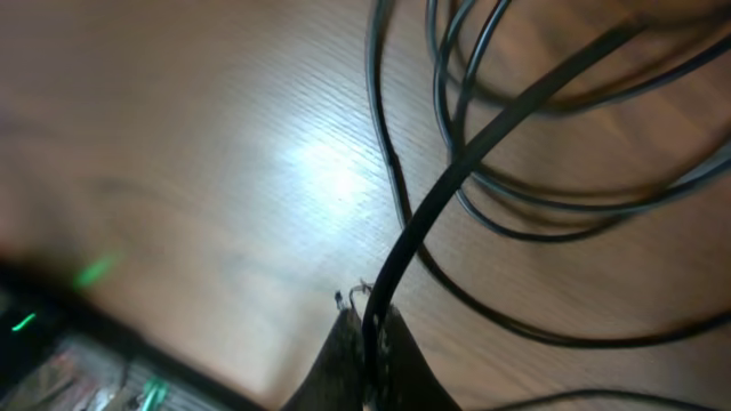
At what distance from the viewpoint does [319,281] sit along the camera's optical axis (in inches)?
10.73

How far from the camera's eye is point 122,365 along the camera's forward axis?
1.213 feet

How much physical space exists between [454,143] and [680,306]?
0.521ft

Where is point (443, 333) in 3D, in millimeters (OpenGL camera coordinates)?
(59, -93, -265)

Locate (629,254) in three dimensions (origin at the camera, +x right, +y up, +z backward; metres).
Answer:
(0.145, -0.027, -0.199)

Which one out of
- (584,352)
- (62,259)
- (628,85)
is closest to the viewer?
(628,85)

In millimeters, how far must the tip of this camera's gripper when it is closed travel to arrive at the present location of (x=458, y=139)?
129

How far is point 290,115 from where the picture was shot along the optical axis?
212 mm

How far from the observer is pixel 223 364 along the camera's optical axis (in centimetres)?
36.9

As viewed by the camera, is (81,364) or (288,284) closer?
(288,284)

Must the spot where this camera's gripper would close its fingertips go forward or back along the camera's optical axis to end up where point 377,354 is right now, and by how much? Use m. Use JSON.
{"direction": "back", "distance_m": 0.021}

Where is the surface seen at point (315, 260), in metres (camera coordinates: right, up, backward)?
(-0.033, -0.040, -0.263)

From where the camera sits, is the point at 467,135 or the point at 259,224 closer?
the point at 467,135

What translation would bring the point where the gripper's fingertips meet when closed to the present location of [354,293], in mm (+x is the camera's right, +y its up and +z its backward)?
(-5, -30, -174)

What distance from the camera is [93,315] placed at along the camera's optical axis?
37.9 cm

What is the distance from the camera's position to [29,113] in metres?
0.267

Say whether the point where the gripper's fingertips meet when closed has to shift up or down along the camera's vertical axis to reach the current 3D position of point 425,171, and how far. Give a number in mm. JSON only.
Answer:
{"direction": "up", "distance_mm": 53}

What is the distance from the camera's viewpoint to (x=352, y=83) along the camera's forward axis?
0.634ft

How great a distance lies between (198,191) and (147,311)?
6.88 inches

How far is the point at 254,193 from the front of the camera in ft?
0.813

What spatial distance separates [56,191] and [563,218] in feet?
1.234

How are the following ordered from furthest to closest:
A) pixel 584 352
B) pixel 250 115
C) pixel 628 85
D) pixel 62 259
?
pixel 62 259
pixel 584 352
pixel 250 115
pixel 628 85

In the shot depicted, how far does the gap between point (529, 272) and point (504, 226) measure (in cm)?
3.5

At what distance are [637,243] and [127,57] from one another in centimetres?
30.9

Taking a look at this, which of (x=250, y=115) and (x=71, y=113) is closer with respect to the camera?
(x=250, y=115)

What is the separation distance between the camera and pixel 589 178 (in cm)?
18.5

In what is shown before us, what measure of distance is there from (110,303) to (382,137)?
33.9cm
